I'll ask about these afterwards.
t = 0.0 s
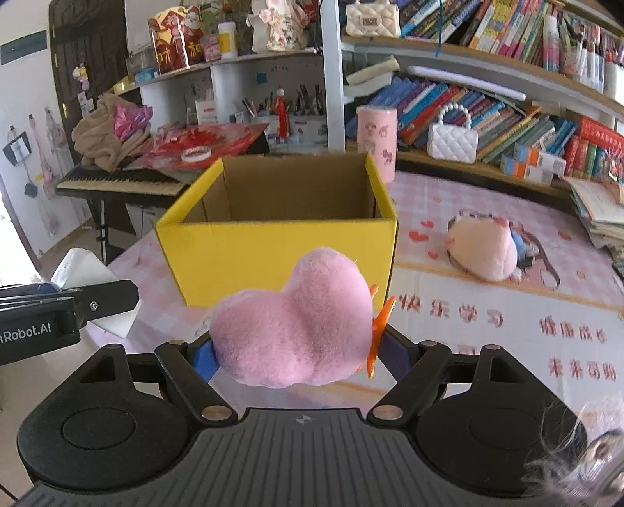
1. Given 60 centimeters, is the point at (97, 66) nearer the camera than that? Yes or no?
no
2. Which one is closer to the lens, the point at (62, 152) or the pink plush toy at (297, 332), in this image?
pink plush toy at (297, 332)
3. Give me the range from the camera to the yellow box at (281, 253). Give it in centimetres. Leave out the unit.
27.7
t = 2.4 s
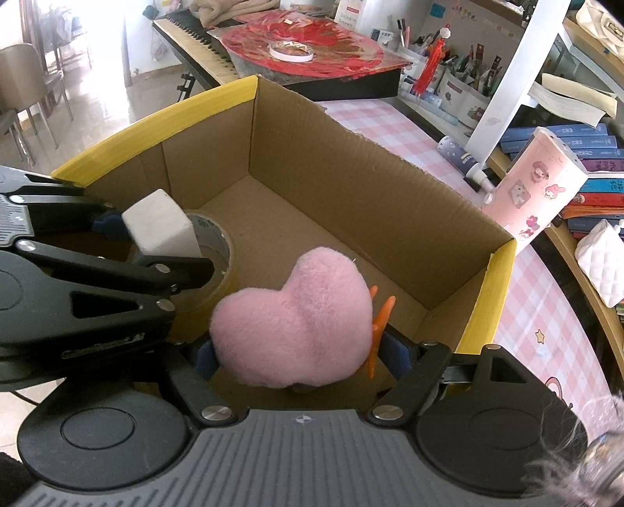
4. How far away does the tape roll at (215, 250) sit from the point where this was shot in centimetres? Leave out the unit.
22.0
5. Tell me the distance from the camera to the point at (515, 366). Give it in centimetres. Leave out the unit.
6.9
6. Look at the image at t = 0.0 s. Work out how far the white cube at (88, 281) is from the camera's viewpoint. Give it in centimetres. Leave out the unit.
13.0
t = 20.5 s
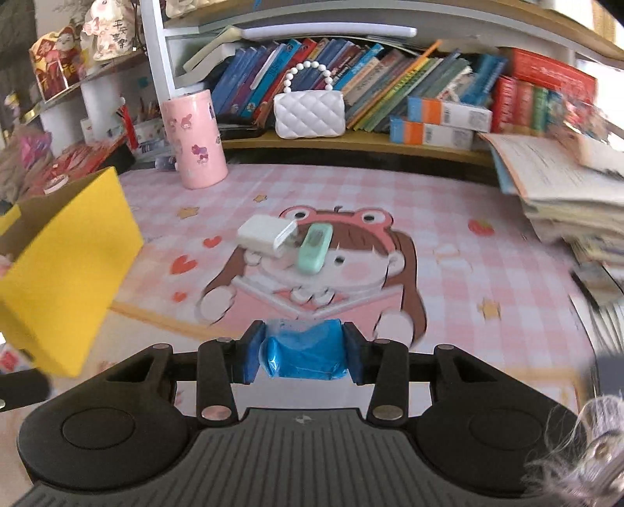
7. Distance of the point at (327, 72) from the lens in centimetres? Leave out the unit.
43.1
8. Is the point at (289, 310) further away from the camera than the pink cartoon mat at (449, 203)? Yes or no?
no
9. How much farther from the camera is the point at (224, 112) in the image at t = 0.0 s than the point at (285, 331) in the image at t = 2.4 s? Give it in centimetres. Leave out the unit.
76.2
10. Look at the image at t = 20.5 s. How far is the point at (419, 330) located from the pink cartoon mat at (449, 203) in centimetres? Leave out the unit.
22.5
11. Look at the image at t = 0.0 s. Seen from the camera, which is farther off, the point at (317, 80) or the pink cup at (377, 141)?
point at (317, 80)
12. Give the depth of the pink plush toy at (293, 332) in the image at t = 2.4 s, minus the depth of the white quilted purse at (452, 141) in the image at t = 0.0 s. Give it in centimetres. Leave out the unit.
-47.5
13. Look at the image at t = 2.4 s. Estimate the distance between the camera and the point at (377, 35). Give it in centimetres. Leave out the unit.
54.1
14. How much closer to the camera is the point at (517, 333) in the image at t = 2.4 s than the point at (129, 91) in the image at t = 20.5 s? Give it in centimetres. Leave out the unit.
50.2
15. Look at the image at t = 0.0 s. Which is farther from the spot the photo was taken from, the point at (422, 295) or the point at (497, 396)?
point at (422, 295)
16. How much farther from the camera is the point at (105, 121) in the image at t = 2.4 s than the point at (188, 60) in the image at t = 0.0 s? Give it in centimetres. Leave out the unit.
78.6
